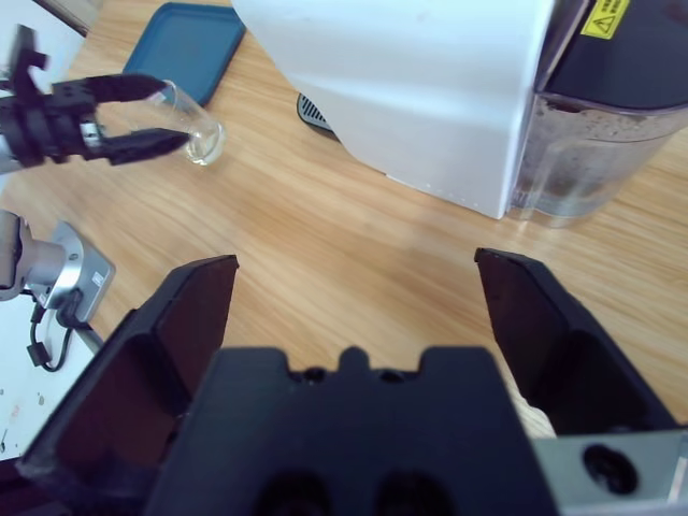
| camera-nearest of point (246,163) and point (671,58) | Point (671,58). |
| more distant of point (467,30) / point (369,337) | Point (369,337). |
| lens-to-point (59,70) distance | 67 centimeters. |
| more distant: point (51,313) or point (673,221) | Point (51,313). |
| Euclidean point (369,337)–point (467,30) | 25 centimeters. |
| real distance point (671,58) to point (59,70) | 102 centimeters. |
